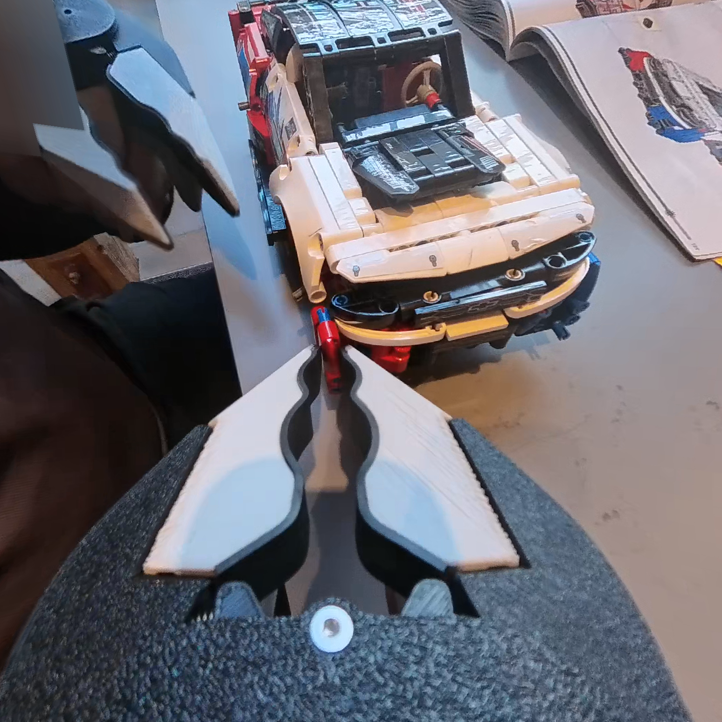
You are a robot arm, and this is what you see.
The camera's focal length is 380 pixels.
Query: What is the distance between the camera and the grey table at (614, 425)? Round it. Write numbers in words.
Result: Eighteen centimetres.
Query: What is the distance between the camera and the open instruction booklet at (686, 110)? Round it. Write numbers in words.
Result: Thirty centimetres.
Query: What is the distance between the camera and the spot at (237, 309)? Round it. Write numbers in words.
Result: Twenty-two centimetres.
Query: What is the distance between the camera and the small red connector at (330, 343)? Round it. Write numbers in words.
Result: Fourteen centimetres.
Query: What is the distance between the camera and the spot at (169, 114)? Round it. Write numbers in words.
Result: Eighteen centimetres.
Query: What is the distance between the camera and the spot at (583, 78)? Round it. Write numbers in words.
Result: Thirty centimetres.
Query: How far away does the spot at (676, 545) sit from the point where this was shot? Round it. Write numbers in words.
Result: Fifteen centimetres.
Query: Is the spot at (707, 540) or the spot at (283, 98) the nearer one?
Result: The spot at (707, 540).
